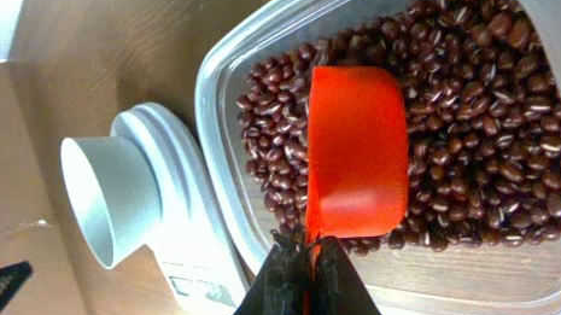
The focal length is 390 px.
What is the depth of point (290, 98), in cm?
17.0
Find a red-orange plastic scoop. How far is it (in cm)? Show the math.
Location: (357, 122)
Edge pixels: (356, 68), (356, 235)
Apparent size = 235 - 68 = 167 px
True size ~ 5.7 cm
Distance from the camera = focal length * true size / apparent size = 390 * 5.7 / 167 = 13.3 cm
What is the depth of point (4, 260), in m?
0.911
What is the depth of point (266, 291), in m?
0.065
